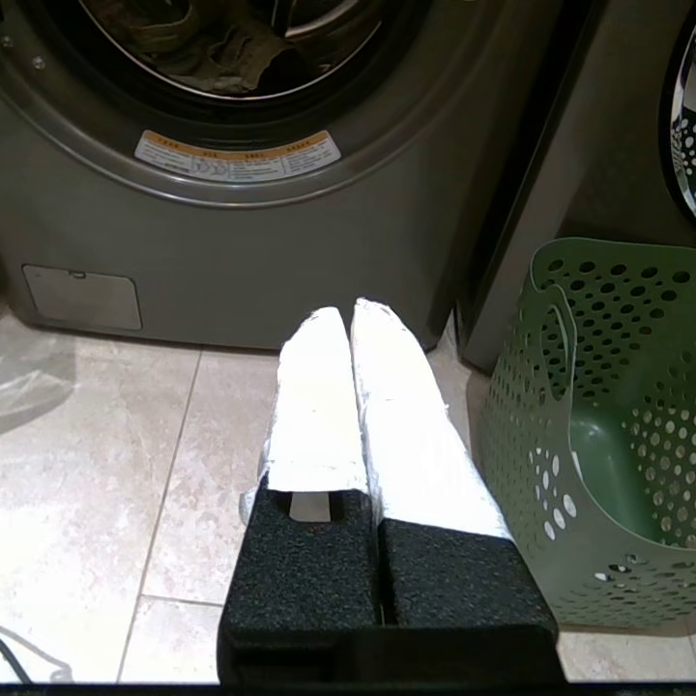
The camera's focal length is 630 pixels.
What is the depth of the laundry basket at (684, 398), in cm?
72.0
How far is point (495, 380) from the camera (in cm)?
83.6
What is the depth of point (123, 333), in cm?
98.3
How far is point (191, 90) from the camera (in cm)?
80.3
